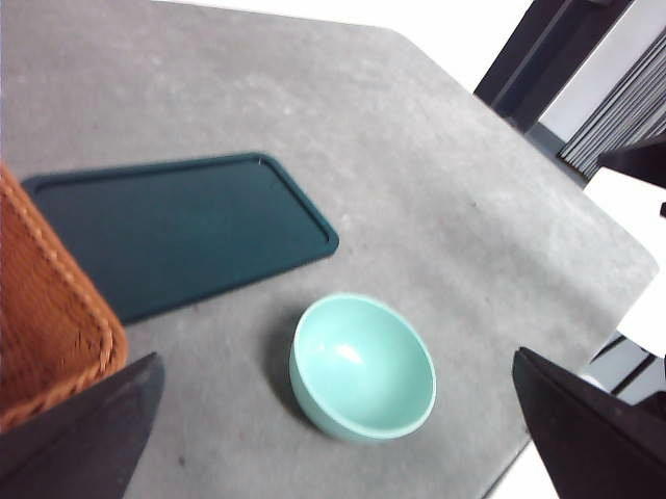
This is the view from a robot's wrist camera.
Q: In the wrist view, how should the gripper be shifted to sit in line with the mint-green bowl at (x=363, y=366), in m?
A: right 0.019; down 0.170
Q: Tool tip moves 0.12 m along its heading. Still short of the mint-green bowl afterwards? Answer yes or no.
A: yes
